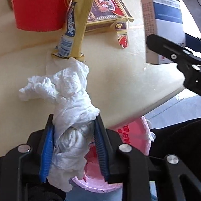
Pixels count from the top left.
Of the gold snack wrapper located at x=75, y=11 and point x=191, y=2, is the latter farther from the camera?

Yes.

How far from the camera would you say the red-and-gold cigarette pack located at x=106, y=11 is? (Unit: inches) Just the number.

7.1

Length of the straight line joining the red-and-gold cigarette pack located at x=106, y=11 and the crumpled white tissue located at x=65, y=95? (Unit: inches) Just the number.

5.4

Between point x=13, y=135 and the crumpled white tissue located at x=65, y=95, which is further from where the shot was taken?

point x=13, y=135

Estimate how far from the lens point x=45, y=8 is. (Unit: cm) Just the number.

11.5

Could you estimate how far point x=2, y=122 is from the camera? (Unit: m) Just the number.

0.135

